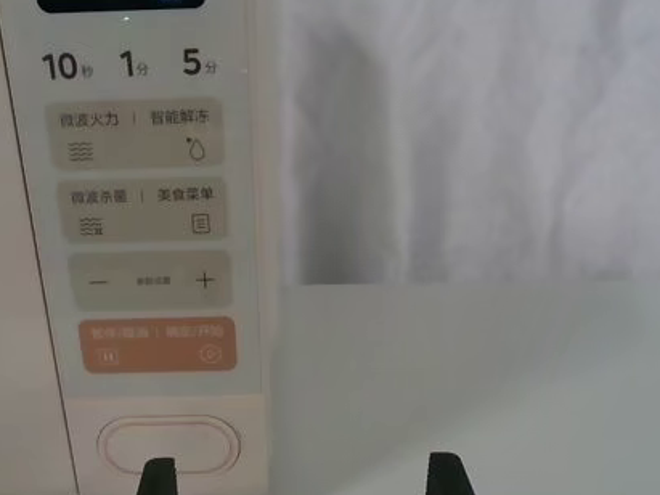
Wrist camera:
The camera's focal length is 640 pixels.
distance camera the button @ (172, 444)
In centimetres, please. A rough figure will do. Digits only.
25

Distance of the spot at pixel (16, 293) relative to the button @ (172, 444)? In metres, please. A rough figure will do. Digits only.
0.09

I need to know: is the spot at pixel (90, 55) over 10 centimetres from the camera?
Yes.

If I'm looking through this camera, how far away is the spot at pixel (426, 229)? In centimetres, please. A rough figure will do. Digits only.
59

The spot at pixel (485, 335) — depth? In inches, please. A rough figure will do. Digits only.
17

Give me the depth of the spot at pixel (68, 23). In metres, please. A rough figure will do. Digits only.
0.19

